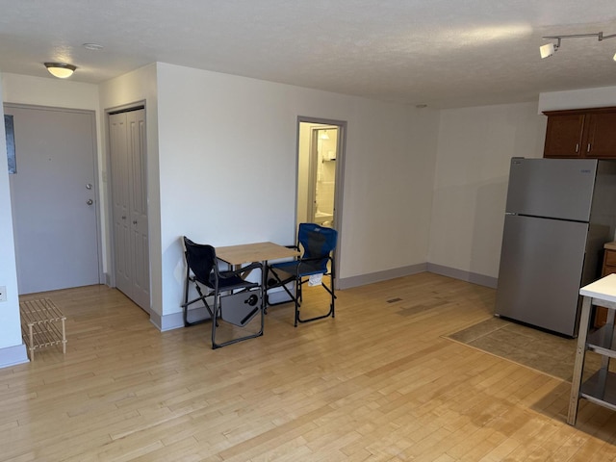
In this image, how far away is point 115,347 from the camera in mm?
3615

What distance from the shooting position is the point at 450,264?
6309mm

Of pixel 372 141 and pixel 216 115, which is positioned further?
pixel 372 141

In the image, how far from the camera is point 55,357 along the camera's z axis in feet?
11.2

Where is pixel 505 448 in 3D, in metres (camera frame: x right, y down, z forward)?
(1.16, 1.27, 2.51)

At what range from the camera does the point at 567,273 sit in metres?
4.06

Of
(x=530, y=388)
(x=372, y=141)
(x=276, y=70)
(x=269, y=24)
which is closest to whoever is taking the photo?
(x=269, y=24)

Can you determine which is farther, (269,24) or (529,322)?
(529,322)

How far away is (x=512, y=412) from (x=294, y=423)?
148cm

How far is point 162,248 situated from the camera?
3.90 meters

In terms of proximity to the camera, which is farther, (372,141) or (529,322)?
(372,141)

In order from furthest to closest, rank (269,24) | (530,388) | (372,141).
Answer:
(372,141) → (530,388) → (269,24)

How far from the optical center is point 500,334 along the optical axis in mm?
4195

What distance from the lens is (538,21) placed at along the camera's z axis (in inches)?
93.0

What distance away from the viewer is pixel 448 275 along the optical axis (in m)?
6.33

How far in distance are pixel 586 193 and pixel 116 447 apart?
421 cm

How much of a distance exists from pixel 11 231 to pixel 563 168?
4.72m

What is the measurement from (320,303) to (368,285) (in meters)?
1.08

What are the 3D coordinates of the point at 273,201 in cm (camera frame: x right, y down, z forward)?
(-37, -32, 463)

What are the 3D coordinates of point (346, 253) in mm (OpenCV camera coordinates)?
(488, 290, 5484)

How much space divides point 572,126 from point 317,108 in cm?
266

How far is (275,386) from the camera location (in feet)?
10.2

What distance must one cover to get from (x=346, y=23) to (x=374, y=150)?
3.18m
